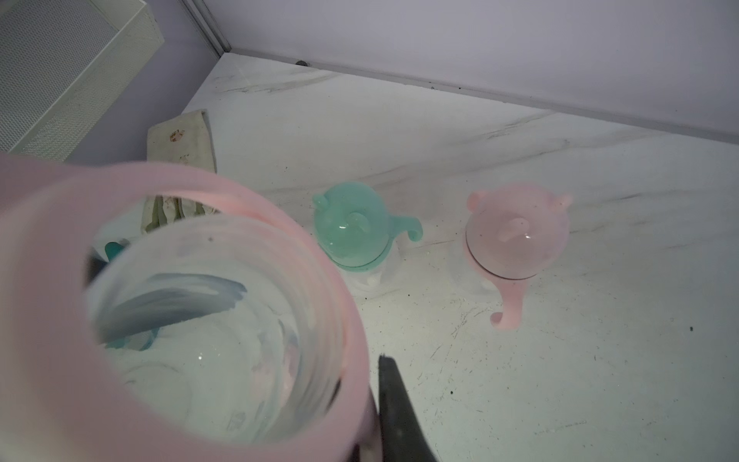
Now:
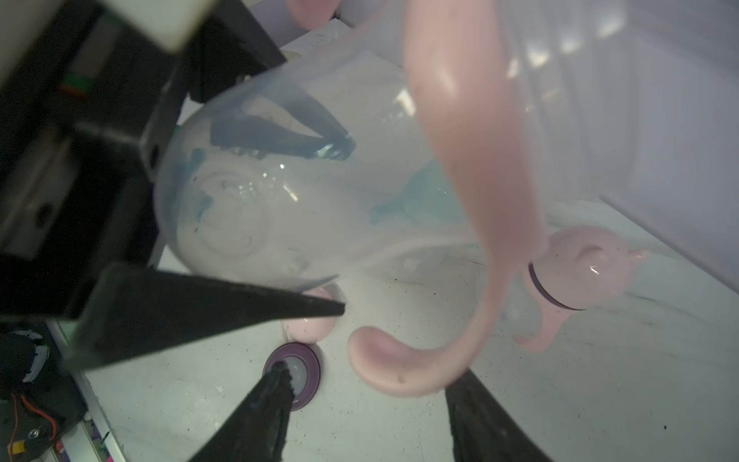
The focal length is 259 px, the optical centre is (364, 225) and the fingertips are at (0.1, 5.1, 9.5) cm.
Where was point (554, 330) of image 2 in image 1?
[519, 302]
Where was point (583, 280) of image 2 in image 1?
[517, 250]
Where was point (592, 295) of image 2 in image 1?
[534, 259]
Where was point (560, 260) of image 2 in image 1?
[486, 239]
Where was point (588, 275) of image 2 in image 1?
[520, 243]
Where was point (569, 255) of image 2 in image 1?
[491, 232]
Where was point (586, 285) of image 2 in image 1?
[523, 254]
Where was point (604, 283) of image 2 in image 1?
[540, 245]
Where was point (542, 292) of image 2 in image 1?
[491, 273]
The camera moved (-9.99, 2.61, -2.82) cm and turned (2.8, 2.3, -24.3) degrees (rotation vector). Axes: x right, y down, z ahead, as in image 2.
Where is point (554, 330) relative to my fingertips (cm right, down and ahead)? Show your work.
In image 1: (519, 302)
Lens distortion: small
Without the rotation = (519, 302) rotated by (-2.8, -2.3, 24.3) degrees = (461, 369)
Disparity in x = 461 − 554 = -93 px
Pixels from centre = 461 − 364 = 97 px
Depth = (focal length × move right − pixels from centre × move ahead) / disparity = (259 × (-9.99) − 97 × (-2.82)) / (-93) = (-2587.41 − (-273.54)) / (-93) = -2313.87 / (-93) = 24.9 cm
Right of the camera ≈ 18.2 cm
Down from the camera ≈ 9.4 cm
From the fingertips = (right, down, depth) − fingertips = (18.2, 9.4, 24.9) − (0.1, 5.1, 9.5) = (18.1, 4.3, 15.4) cm
Would the fingertips close on that exact spot? no
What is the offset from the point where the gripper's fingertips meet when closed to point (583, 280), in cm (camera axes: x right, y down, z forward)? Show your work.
In image 1: (517, 250)
Lens distortion: small
Without the rotation = (517, 250) rotated by (-2.8, -2.3, 24.3) degrees = (479, 320)
Disparity in x = 479 − 583 = -104 px
Pixels from centre = 479 − 364 = 115 px
Depth = (focal length × move right − pixels from centre × move ahead) / disparity = (259 × (-9.99) − 115 × (-2.82)) / (-104) = (-2587.41 − (-324.3)) / (-104) = -2263.11 / (-104) = 21.8 cm
Right of the camera ≈ 18.4 cm
Down from the camera ≈ 4.3 cm
From the fingertips = (right, down, depth) − fingertips = (18.4, 4.3, 21.8) − (0.1, 5.1, 9.5) = (18.3, -0.8, 12.3) cm
Would the fingertips close on that exact spot? no
